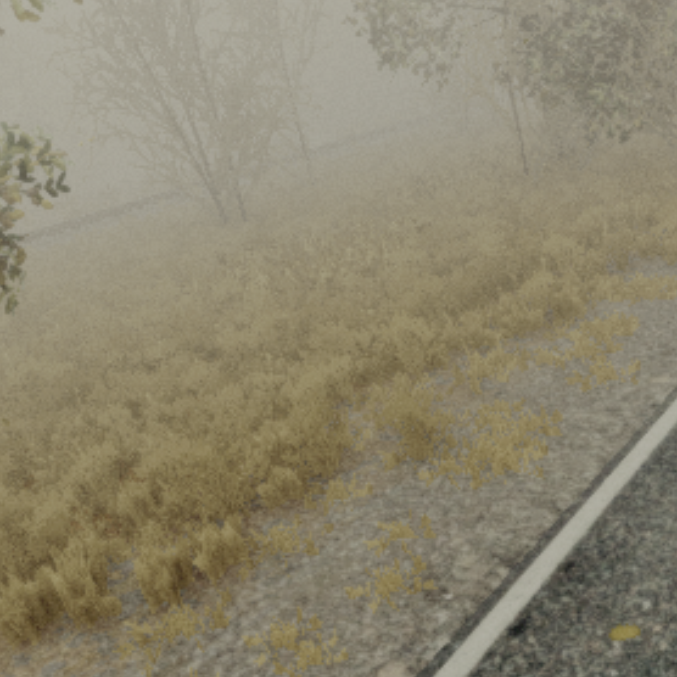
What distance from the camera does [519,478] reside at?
5.87 m

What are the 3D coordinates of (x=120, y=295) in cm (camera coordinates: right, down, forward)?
(-406, -76, 1528)

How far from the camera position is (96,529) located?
727 cm

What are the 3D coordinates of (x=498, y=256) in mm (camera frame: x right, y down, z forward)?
(2477, -1219, 11818)

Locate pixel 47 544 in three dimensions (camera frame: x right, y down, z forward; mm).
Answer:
(-2372, 1719, 6578)

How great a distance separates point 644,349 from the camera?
7656 mm

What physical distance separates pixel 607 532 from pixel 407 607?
132 centimetres

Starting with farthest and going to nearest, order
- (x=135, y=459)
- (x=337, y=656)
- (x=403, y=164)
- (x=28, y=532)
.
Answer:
(x=403, y=164)
(x=135, y=459)
(x=28, y=532)
(x=337, y=656)

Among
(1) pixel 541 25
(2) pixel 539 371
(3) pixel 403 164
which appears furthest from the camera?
(3) pixel 403 164

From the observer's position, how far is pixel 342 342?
30.6 feet

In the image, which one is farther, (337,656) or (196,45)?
(196,45)

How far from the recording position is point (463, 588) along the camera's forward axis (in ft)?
15.5

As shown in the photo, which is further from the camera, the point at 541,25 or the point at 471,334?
the point at 541,25

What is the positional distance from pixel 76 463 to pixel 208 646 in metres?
3.51

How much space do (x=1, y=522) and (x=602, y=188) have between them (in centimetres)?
1234

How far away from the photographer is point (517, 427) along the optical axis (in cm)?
671

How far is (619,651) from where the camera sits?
3638 millimetres

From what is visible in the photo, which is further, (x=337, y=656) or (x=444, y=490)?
(x=444, y=490)

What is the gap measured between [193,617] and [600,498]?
2.82 m

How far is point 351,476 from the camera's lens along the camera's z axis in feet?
21.8

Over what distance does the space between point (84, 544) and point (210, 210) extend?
18861 mm
